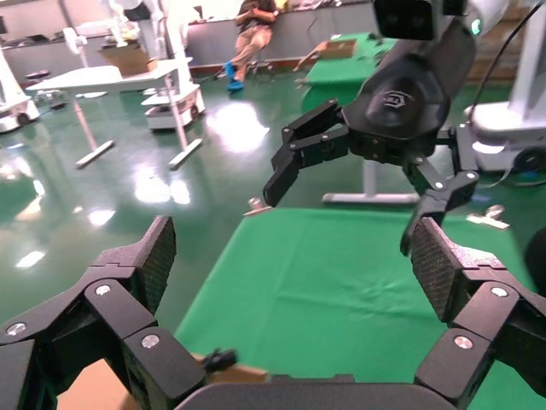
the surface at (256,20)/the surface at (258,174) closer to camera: The surface at (258,174)
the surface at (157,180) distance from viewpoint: 2.68 m
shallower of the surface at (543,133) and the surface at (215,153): The surface at (543,133)
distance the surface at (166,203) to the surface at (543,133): 2.14 m
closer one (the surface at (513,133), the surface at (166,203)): The surface at (513,133)
